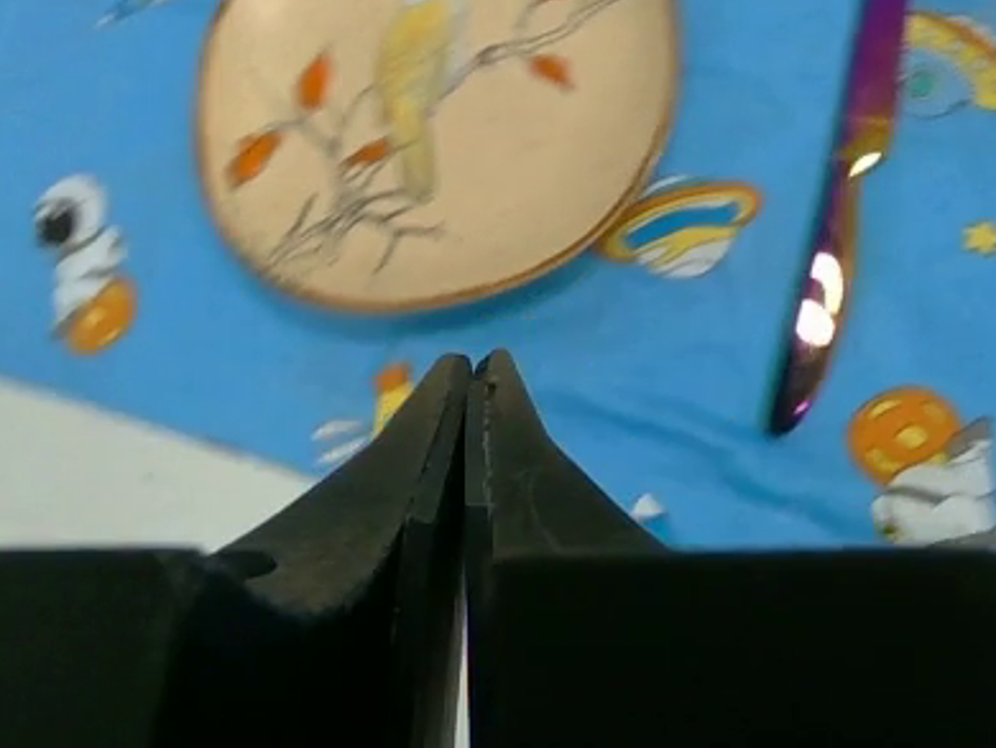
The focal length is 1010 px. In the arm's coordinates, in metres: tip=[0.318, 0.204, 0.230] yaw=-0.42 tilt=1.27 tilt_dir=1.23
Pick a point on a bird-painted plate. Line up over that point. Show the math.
Bird-painted plate: pixel (435, 77)
Where the gripper would land: (666, 527)
Offset right in the image ≈ -0.075 m
Offset up in the image ≈ 0.173 m
Image right, in the arm's axes = (cos(yaw), sin(yaw)) = (cos(-0.42), sin(-0.42)) = (0.913, -0.408)
Image up, in the arm's axes = (-sin(yaw), cos(yaw)) = (0.408, 0.913)
Move = offset right × image right + offset up × image up = -0.075 × (0.913, -0.408) + 0.173 × (0.408, 0.913) = (0.002, 0.189) m
Target = tip + move = (0.318, 0.204) + (0.002, 0.189) = (0.320, 0.393) m
Distance to move = √(0.002² + 0.189²) = 0.189 m
Already lined up (within 0.02 m)? 0.189 ≥ 0.02, so no
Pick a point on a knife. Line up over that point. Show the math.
Knife: pixel (851, 172)
Where the gripper would land: (666, 527)
Offset right in the image ≈ 0.073 m
Offset up in the image ≈ 0.114 m
Image right, in the arm's axes = (cos(yaw), sin(yaw)) = (cos(-0.42), sin(-0.42)) = (0.913, -0.408)
Image up, in the arm's axes = (-sin(yaw), cos(yaw)) = (0.408, 0.913)
Move = offset right × image right + offset up × image up = 0.073 × (0.913, -0.408) + 0.114 × (0.408, 0.913) = (0.113, 0.074) m
Target = tip + move = (0.318, 0.204) + (0.113, 0.074) = (0.431, 0.278) m
Distance to move = √(0.113² + 0.074²) = 0.135 m
Already lined up (within 0.02 m)? 0.135 ≥ 0.02, so no
